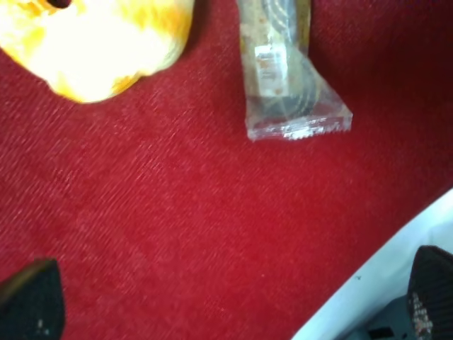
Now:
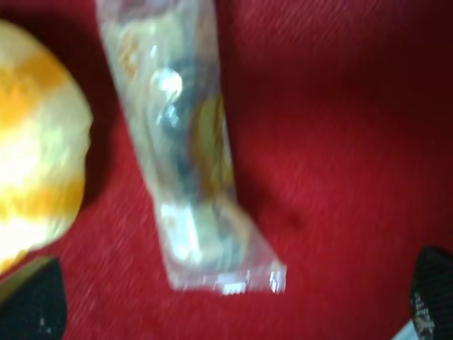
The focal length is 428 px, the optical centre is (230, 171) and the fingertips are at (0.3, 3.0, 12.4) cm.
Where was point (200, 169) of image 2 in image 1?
[295, 12]
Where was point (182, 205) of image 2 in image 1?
[279, 38]
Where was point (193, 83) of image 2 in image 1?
out of view
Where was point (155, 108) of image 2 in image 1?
out of view
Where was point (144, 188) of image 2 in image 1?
[229, 45]
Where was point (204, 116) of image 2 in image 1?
out of view
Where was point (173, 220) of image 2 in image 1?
[266, 58]
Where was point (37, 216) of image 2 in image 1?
[165, 32]
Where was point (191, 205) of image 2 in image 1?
[286, 40]
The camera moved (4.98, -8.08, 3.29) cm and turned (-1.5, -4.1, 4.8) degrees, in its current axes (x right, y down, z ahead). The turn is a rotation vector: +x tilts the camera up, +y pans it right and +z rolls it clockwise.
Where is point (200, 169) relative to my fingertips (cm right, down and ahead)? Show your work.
In image 1: (295, 12)
Lens distortion: small
Without the rotation = (295, 12) rotated by (1.5, 4.1, -4.8) degrees = (313, -9)
Disparity in y = -9 - 169 = -178 px
Pixels from centre = -9 - 171 = -180 px
Depth = (focal length * move down - pixels from centre * move ahead) / disparity = (428 * (-8.08) - (-180) * 3.29) / (-178) = (-3458.24 - (-592.2)) / (-178) = -2866.04 / (-178) = 16.1 cm
Right of the camera = (x - centre x) * depth / focal length = (200 - 230) * 16.1 / 428 = -1.1 cm
Down from the camera = (y - centre y) * depth / focal length = (169 - 171) * 16.1 / 428 = -0.1 cm
Offset = (right, down, depth) - fingertips = (-1.1, -0.1, 16.1) - (0.3, 3.0, 12.4) = (-1.4, -3.1, 3.7) cm
Is that point where the fingertips would close? no
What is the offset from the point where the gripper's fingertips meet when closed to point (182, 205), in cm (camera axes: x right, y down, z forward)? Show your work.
In image 1: (279, 38)
Lens distortion: small
Without the rotation = (279, 38) rotated by (1.5, 4.1, -4.8) degrees = (299, 19)
Disparity in y = 19 - 205 = -186 px
Pixels from centre = 19 - 171 = -152 px
Depth = (focal length * move down - pixels from centre * move ahead) / disparity = (428 * (-8.08) - (-152) * 3.29) / (-186) = (-3458.24 - (-500.08)) / (-186) = -2958.16 / (-186) = 15.9 cm
Right of the camera = (x - centre x) * depth / focal length = (182 - 230) * 15.9 / 428 = -1.8 cm
Down from the camera = (y - centre y) * depth / focal length = (205 - 171) * 15.9 / 428 = 1.3 cm
Offset = (right, down, depth) - fingertips = (-1.8, 1.3, 15.9) - (0.3, 3.0, 12.4) = (-2.1, -1.7, 3.5) cm
Is that point where the fingertips would close? no
